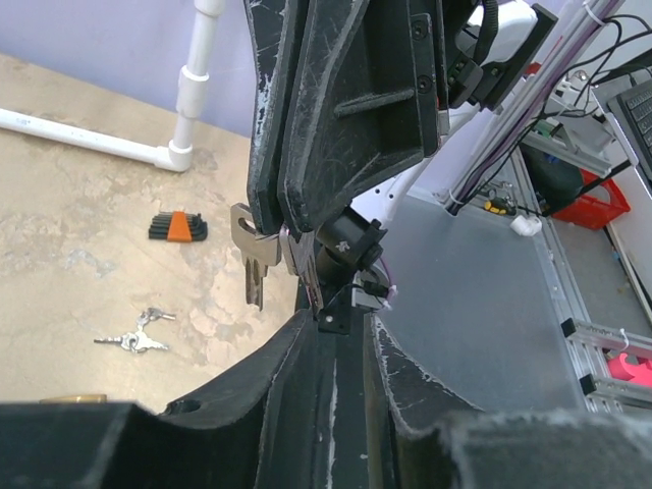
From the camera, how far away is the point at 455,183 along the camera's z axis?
2.885ft

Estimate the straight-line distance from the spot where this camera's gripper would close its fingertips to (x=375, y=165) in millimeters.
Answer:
54

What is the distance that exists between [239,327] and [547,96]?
610mm

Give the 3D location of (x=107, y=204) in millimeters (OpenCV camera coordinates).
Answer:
(-301, -56, 630)

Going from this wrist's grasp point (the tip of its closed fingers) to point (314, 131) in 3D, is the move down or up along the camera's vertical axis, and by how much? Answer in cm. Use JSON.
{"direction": "up", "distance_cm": 5.3}

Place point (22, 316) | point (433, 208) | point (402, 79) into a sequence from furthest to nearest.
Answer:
1. point (433, 208)
2. point (22, 316)
3. point (402, 79)

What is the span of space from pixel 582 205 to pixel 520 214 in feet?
7.03

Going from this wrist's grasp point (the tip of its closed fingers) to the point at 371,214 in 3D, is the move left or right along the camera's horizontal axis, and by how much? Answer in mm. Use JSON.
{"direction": "right", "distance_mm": 54}

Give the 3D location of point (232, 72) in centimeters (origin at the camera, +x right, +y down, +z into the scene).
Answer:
(-15.7, -29.3, 76.4)

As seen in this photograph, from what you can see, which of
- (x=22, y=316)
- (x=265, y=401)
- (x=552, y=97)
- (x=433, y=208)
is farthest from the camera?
(x=433, y=208)

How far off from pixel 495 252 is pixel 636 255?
96.16 inches

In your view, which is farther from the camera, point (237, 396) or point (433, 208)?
point (433, 208)

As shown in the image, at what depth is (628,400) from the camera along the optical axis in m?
0.71

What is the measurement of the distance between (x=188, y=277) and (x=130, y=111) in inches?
13.63

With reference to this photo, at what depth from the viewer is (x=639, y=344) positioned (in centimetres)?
80.6

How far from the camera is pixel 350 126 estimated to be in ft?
0.43

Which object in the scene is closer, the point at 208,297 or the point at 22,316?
the point at 22,316

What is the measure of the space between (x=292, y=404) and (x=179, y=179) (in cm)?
67.2

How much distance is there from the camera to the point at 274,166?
106 mm

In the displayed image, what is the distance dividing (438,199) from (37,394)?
734mm

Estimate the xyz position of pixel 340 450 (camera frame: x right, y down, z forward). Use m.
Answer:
(0.018, 0.243, 0.511)

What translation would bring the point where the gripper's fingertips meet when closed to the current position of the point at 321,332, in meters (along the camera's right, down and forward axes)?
(-0.010, 0.096, 0.459)

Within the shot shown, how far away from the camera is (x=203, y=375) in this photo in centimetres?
52.3

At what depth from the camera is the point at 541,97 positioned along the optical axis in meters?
0.70

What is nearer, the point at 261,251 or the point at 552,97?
the point at 261,251

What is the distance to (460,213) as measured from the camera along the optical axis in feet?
2.99

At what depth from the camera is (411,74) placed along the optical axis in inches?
5.92
